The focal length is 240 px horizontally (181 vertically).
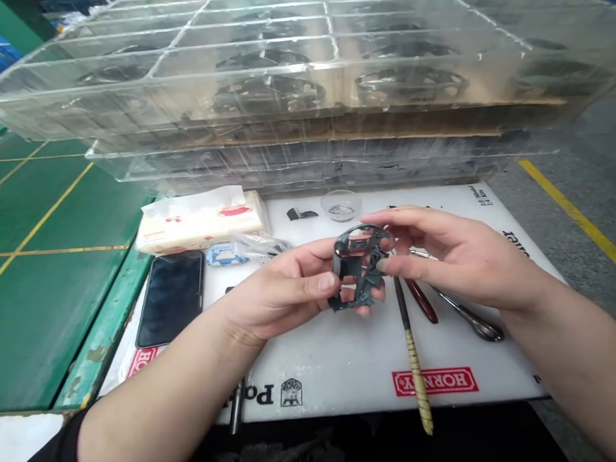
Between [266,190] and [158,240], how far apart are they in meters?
0.187

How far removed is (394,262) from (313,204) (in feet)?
0.887

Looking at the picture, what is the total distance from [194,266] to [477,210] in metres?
0.468

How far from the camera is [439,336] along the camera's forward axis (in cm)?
29.1

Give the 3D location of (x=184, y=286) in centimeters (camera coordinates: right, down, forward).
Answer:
(-17.2, 10.2, 36.0)

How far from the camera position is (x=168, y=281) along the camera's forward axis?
0.368 m

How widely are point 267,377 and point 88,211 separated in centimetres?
53.4

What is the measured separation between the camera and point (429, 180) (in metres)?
0.423

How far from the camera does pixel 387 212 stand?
195 mm

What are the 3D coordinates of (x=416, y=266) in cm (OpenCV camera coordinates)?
(8.4, 3.6, 18.2)

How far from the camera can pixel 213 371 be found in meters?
0.234

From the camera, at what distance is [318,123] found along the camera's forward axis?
24.7 centimetres

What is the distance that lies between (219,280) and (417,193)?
38.0cm

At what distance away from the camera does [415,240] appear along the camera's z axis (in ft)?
0.861

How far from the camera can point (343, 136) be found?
24.7 cm

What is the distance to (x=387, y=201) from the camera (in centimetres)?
41.3

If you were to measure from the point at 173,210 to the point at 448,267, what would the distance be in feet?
1.173

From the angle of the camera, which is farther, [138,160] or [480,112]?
[138,160]

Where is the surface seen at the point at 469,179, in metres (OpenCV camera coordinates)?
(0.296, -0.124, 0.408)
